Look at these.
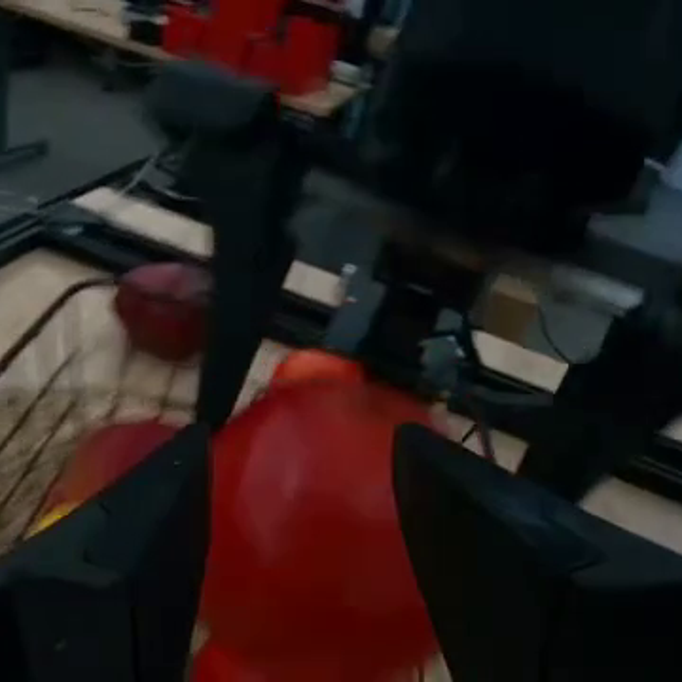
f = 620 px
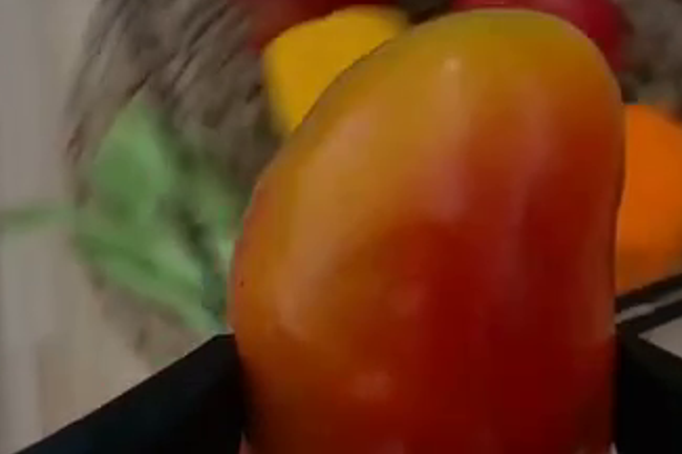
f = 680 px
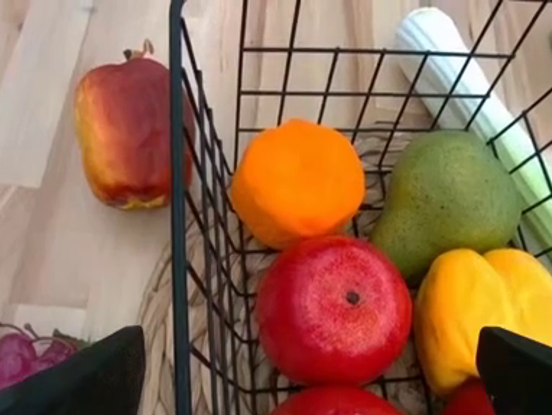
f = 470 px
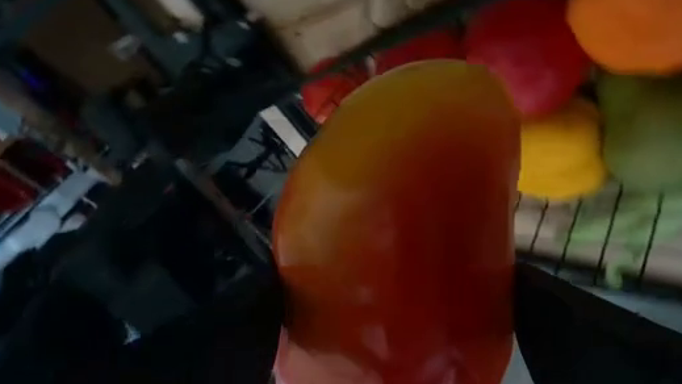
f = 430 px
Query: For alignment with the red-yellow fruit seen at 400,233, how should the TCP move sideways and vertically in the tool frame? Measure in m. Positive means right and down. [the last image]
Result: (-0.003, -0.022)
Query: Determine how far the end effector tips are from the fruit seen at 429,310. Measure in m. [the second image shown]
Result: 0.027
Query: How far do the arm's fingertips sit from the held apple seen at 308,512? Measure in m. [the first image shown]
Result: 0.035
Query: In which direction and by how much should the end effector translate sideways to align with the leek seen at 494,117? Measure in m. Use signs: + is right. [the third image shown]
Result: +0.135
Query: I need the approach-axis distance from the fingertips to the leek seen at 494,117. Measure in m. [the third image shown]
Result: 0.226
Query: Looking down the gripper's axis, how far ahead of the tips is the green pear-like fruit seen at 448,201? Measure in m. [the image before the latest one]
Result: 0.152
